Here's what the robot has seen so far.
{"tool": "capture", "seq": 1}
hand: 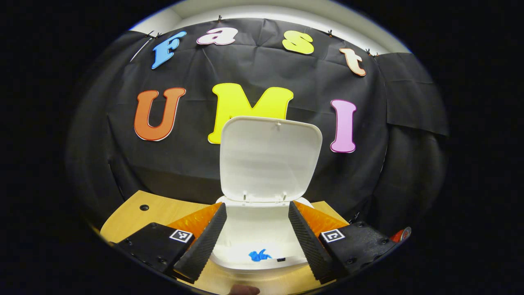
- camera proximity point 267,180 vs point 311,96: point 267,180
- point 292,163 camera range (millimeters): 237
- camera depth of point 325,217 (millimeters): 100
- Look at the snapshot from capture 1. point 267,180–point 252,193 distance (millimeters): 47
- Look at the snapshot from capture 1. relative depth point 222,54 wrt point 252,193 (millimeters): 204
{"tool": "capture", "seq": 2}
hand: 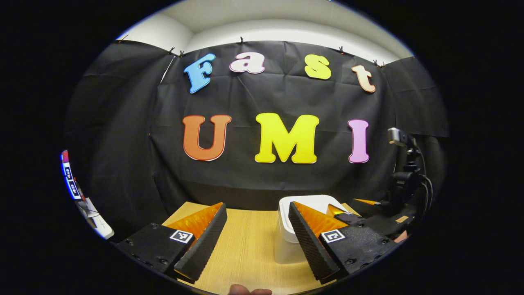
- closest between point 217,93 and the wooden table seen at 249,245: wooden table seen at 249,245
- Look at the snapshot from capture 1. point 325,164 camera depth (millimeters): 569
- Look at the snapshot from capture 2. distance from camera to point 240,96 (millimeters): 690
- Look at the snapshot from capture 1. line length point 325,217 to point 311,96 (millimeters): 608
